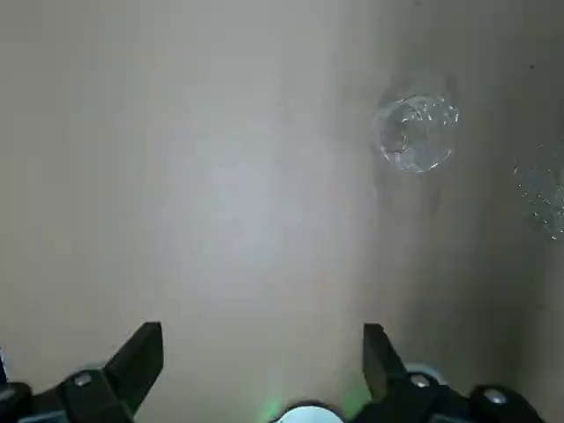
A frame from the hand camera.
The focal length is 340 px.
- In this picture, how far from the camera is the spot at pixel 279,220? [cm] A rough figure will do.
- 58 cm or so.
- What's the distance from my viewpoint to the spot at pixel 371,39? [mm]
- Looks like 498 mm.
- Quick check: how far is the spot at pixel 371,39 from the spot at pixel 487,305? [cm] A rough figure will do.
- That's roughly 49 cm.
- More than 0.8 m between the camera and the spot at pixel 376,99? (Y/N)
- N
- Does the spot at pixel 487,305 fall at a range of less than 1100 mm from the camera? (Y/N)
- Y
